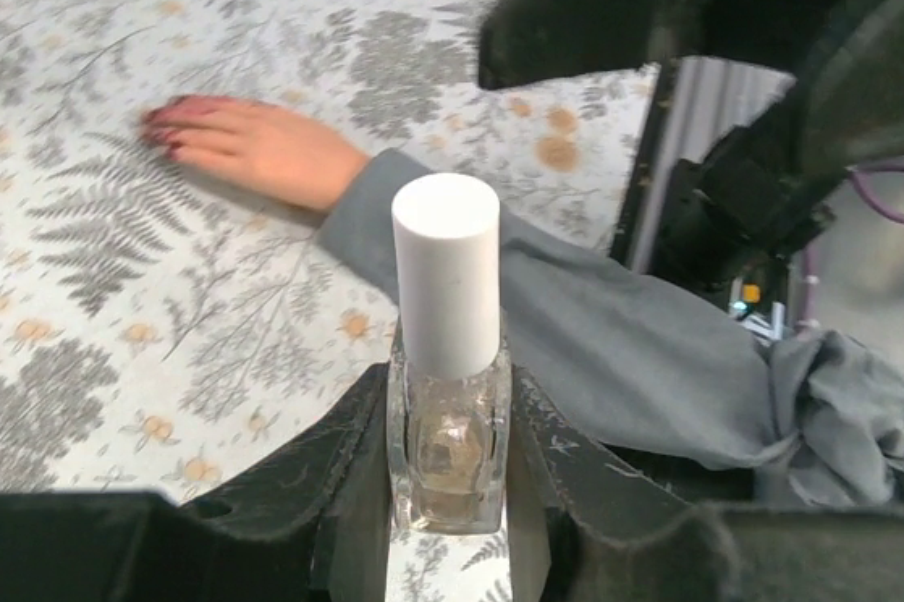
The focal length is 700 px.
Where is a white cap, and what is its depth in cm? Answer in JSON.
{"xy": [443, 209], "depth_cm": 9.6}
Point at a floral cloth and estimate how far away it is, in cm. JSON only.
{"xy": [68, 322], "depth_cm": 41.3}
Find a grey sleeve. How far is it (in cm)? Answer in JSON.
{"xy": [658, 376], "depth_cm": 43.9}
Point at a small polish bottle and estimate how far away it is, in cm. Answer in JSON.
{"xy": [448, 355], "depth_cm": 10.9}
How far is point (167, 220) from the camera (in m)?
0.46
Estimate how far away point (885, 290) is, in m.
0.60
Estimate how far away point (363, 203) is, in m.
0.46
